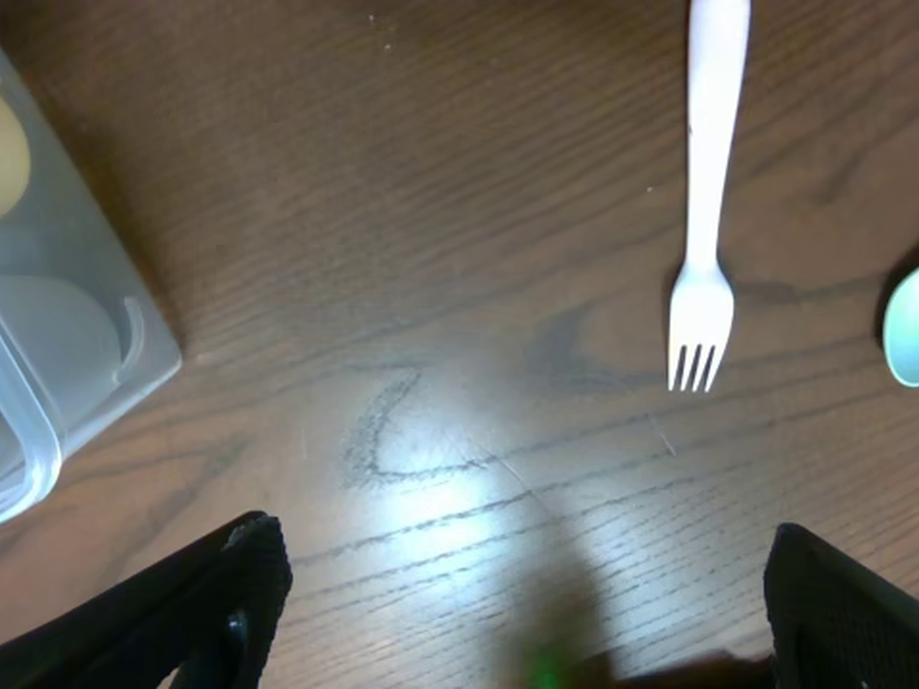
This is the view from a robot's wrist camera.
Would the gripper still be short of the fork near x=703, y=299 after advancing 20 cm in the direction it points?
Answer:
No
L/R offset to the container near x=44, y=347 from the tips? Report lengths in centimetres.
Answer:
Probably 14.3 cm left.
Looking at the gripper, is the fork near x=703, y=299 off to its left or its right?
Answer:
I'd say right.
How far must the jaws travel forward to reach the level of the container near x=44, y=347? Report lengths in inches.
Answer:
That'd be 3.7 in.
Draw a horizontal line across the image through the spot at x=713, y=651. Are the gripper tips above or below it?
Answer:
In the image, the gripper tips are above the spot at x=713, y=651.
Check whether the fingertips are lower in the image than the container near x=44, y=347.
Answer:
Yes.
